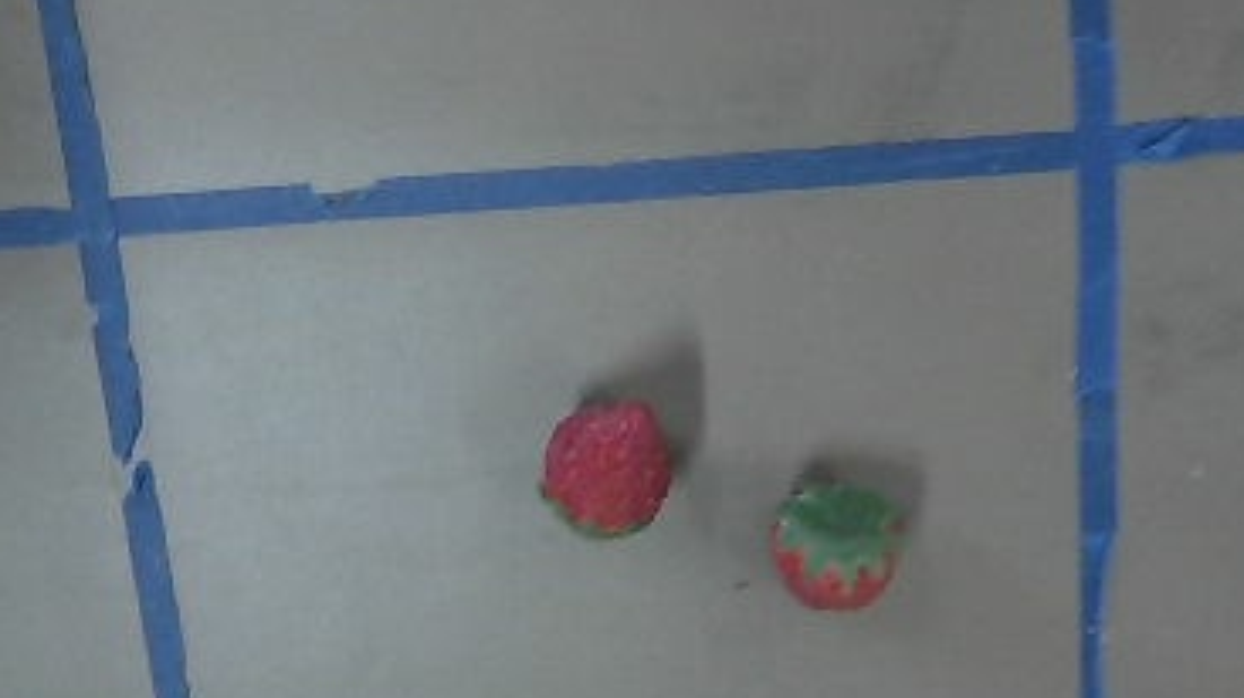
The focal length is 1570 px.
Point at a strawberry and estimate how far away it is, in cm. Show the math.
Pixel: (608, 459)
Endpoints: (605, 404), (605, 537)
Size in the image = 537 − 404 = 133 px
Real size ≈ 3.1 cm
Distance from the camera = focal length × real size / size in the image = 1570 × 3.1 / 133 = 36.6 cm
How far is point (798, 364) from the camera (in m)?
0.393
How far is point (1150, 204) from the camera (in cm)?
38.3
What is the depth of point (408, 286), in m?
0.387
